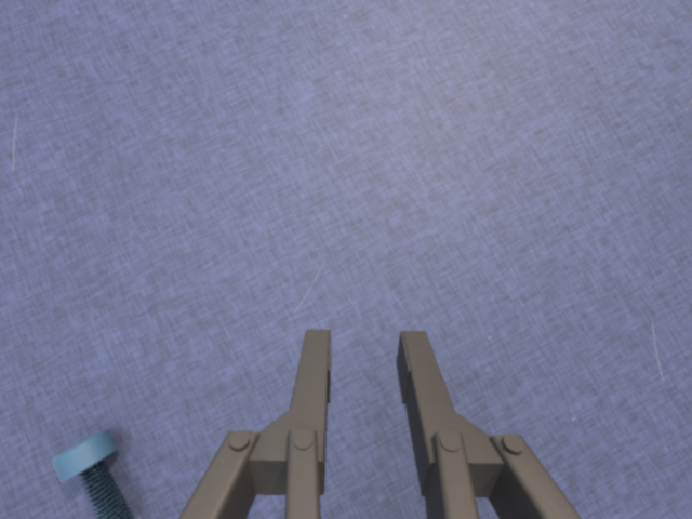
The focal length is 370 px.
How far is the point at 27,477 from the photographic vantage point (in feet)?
0.757

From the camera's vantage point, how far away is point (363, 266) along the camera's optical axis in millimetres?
262

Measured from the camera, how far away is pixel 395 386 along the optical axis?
0.252 metres

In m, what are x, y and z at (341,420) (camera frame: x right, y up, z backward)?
(-0.004, -0.107, -0.247)

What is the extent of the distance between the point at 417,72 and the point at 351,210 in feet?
0.395

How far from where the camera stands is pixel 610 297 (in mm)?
270

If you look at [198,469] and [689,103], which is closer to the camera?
[198,469]

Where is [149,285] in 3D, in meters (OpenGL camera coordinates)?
(-0.135, -0.018, -0.252)

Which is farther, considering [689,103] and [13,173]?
[689,103]

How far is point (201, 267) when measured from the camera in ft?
0.839

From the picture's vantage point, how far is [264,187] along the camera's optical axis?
0.266 metres

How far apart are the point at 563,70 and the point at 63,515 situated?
46.8 centimetres

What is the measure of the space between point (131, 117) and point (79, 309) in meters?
0.141

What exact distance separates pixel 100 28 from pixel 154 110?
0.079 m

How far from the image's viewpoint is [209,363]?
247 mm

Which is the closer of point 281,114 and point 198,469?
point 198,469

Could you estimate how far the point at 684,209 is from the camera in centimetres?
28.3

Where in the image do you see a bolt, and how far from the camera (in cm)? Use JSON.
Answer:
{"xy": [95, 474], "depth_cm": 21.5}
